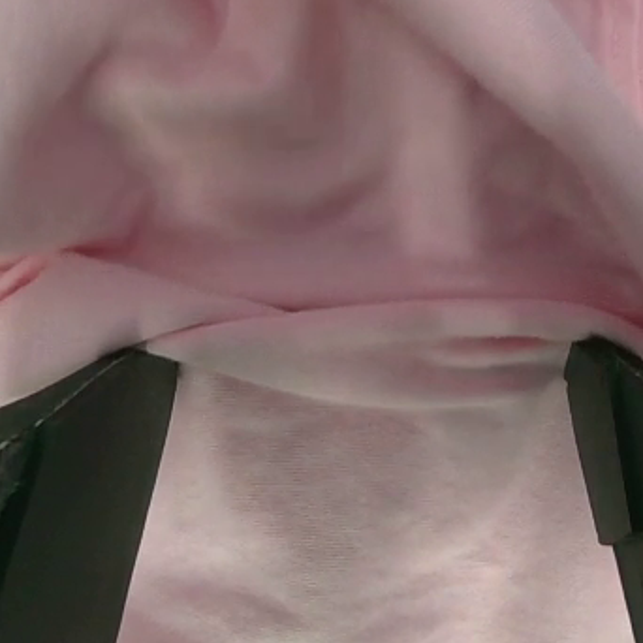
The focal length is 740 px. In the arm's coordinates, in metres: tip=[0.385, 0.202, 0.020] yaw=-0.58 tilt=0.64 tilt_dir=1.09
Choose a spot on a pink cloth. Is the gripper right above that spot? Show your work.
Pink cloth: at (356, 115)
Where the gripper would land: (372, 358)
Error right in the picture: about -0.002 m
Error up in the picture: about 0.049 m
Picture right, in the arm's axes = (cos(yaw), sin(yaw)) = (cos(-0.58), sin(-0.58)) = (0.836, -0.548)
Picture up, in the arm's axes = (-sin(yaw), cos(yaw)) = (0.548, 0.836)
Move = error right * picture right + error up * picture up = -0.002 * (0.836, -0.548) + 0.049 * (0.548, 0.836) = (0.025, 0.042) m
New position = tip + move = (0.385, 0.202) + (0.025, 0.042) = (0.410, 0.244) m
Distance to move = sqrt(0.025^2 + 0.042^2) = 0.049 m
Lined up (within 0.02 m)? 0.049 >= 0.02, so no
